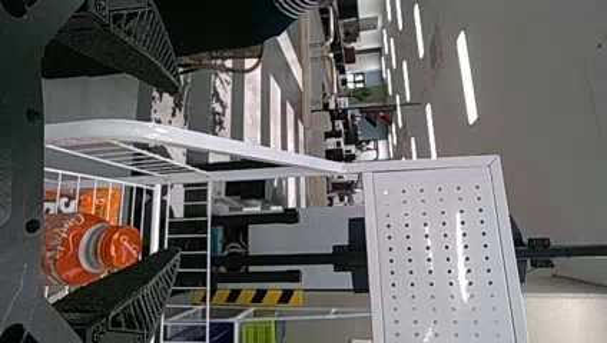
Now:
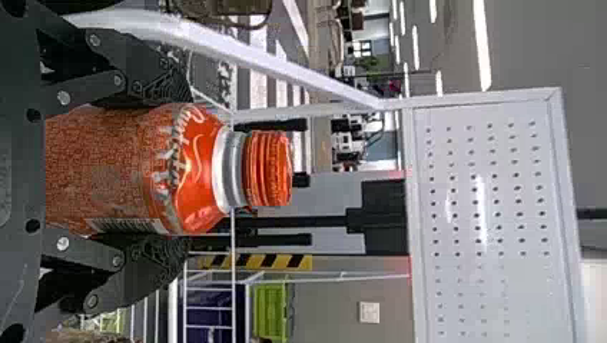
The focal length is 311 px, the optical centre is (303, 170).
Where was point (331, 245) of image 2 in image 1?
[319, 281]
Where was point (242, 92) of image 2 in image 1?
[236, 126]
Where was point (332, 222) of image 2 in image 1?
[320, 259]
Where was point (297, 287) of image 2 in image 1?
[287, 325]
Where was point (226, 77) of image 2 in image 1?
[220, 113]
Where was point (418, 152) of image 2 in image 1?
[377, 212]
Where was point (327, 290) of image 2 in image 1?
[318, 328]
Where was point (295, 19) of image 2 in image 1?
[289, 54]
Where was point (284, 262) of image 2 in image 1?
[274, 298]
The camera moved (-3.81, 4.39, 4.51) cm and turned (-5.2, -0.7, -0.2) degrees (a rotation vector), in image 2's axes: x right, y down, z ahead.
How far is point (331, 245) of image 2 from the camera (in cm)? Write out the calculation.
In image 1: (319, 281)
Lens distortion: small
Without the rotation = (319, 281) rotated by (5.2, 0.7, 0.2) degrees = (322, 250)
Parallax in x = 322 - 331 = -9 px, too small to triangulate
Estimated depth: about 207.3 cm
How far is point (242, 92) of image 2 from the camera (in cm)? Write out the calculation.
In image 1: (236, 126)
Lens distortion: small
Without the rotation = (236, 126) rotated by (5.2, 0.7, 0.2) degrees = (239, 97)
Parallax in y = 97 - 92 = 5 px, too small to triangulate
Estimated depth: about 311.6 cm
